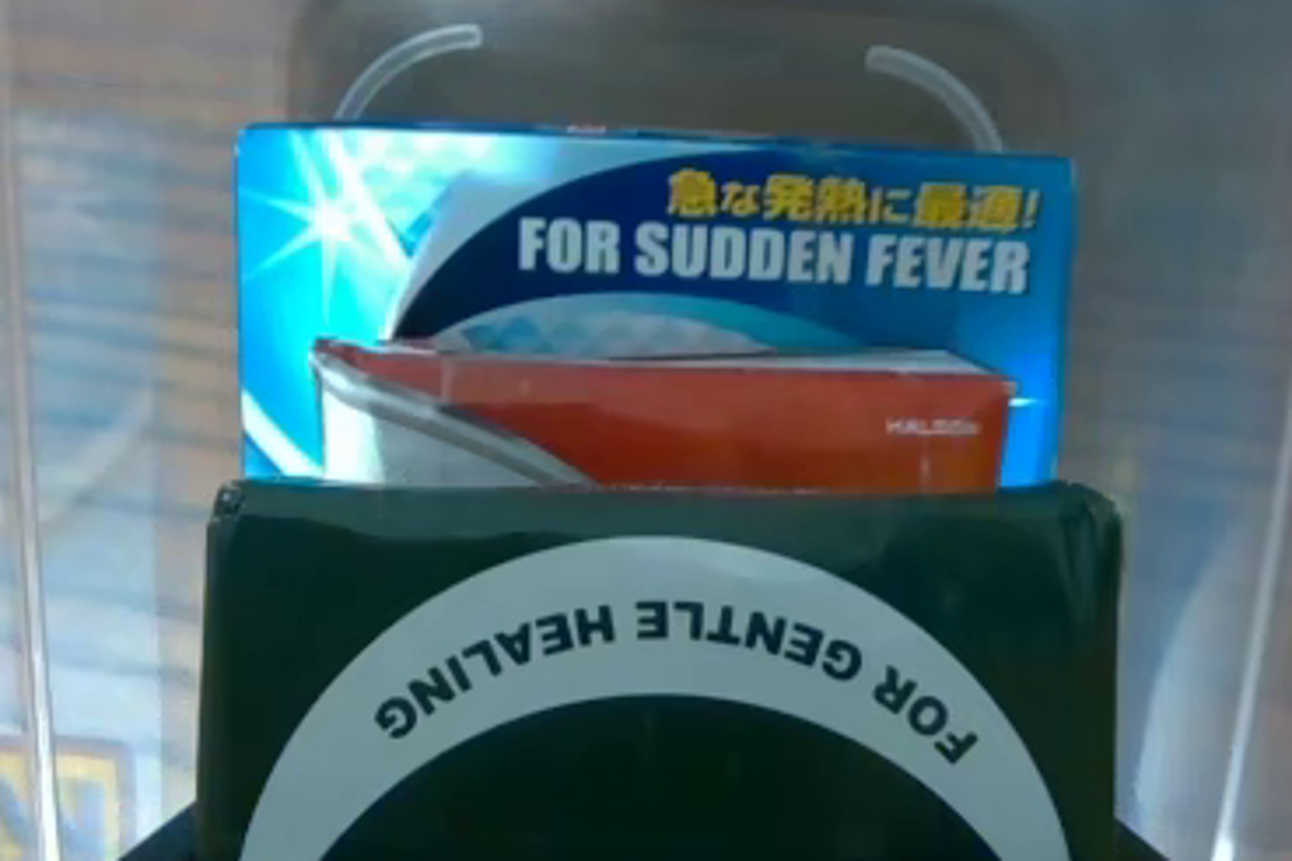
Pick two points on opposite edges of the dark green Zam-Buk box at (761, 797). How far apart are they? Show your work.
Physical span ~ 6.1 cm
Edges: (202, 795), (1109, 799)
Span in pixels = sqrt((1109 - 202)**2 + (799 - 795)**2) = 907 px
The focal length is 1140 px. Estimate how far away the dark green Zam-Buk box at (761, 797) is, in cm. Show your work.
Distance = focal length * physical span / span in pixels = 1140 * 6.1 / 907 = 7.7 cm
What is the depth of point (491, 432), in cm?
11.7
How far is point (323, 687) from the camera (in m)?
0.075
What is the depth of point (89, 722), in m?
0.188
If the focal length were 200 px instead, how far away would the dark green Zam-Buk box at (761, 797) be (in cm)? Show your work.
Distance = focal length * physical span / span in pixels = 200 * 6.1 / 907 = 1.3 cm
